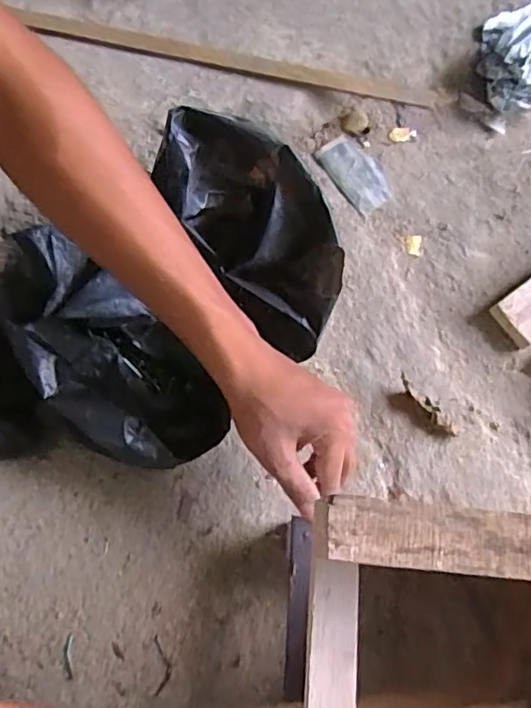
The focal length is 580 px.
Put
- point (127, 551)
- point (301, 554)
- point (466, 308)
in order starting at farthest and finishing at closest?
point (466, 308), point (127, 551), point (301, 554)

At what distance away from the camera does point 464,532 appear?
288mm

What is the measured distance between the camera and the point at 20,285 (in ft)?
1.567

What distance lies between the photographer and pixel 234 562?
0.490 meters

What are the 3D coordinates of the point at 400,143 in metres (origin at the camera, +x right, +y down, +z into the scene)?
(0.145, -0.231, 0.627)

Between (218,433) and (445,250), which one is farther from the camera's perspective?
(445,250)

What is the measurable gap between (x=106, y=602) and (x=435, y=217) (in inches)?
18.91

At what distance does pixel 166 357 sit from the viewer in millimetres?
513

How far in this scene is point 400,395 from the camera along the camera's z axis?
537mm

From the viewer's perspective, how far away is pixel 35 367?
440mm

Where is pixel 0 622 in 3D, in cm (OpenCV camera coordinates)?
(-21.1, 21.2, 46.2)

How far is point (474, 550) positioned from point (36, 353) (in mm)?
330

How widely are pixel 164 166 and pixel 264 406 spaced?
20.5 centimetres

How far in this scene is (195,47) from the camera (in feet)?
1.916

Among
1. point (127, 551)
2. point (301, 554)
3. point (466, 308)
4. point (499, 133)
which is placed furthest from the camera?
point (499, 133)

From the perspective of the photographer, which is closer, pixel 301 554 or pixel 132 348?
pixel 301 554

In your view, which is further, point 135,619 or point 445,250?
point 445,250

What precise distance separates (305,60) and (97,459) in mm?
455

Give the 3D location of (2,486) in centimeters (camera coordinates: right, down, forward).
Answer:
(-22.6, 11.2, 49.3)

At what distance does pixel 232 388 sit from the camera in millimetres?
400

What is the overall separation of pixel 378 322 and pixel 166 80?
328 mm

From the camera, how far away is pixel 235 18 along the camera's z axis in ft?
1.997

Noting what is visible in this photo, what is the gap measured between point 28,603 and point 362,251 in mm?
432
